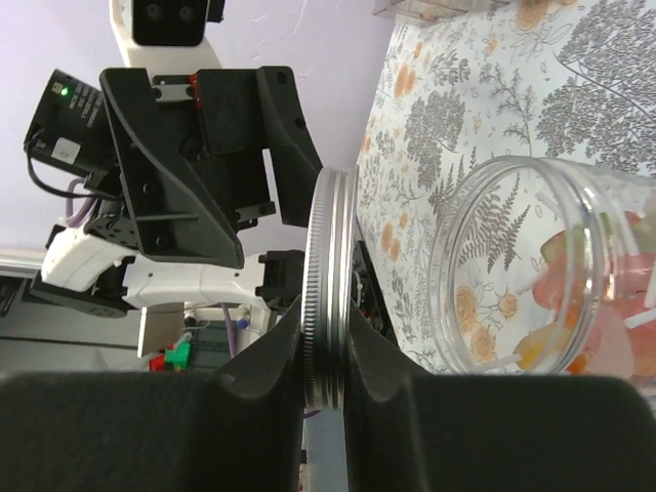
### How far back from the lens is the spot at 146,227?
I'd estimate 21.6 centimeters.

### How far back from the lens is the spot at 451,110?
I'd estimate 39.6 centimeters.

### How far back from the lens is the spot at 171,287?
I'd estimate 53.2 centimeters.

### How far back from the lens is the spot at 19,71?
I'd estimate 66.1 centimeters.

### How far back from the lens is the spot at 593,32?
I'd estimate 23.2 centimeters.

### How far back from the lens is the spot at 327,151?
I'd estimate 78.1 centimeters.

